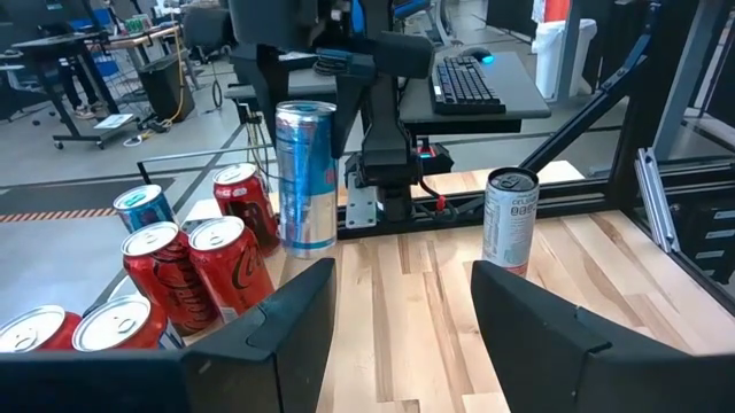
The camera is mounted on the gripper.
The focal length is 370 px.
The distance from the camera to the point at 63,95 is 4.02 metres.
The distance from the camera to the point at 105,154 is 3.49 metres.
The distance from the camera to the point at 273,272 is 0.50 metres.
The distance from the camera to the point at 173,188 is 2.76 metres.
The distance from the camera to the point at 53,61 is 3.42 metres.
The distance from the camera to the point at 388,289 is 0.51 metres.
